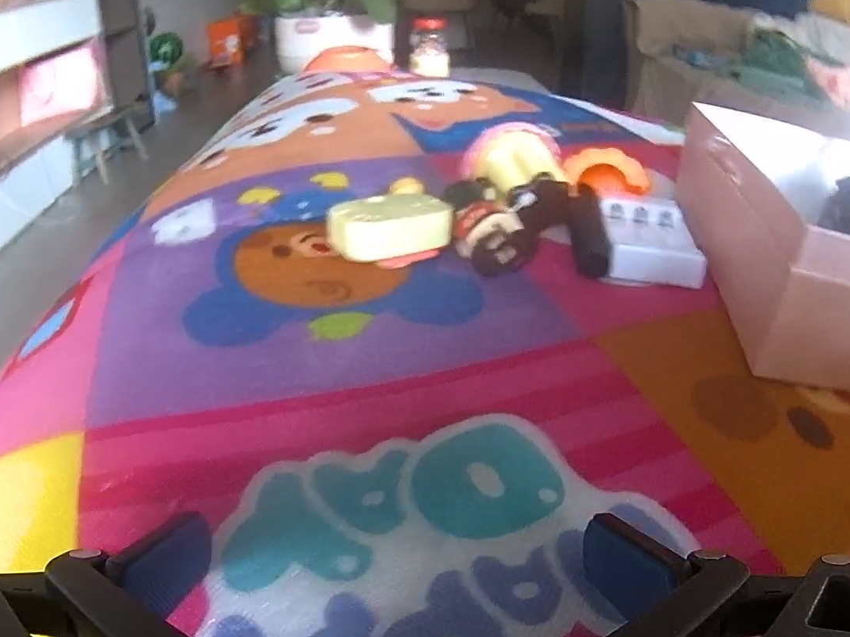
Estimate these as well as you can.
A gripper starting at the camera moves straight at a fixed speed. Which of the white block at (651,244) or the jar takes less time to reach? The white block
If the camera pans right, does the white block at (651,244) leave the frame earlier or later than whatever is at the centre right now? Later
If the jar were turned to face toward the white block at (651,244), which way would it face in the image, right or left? Right
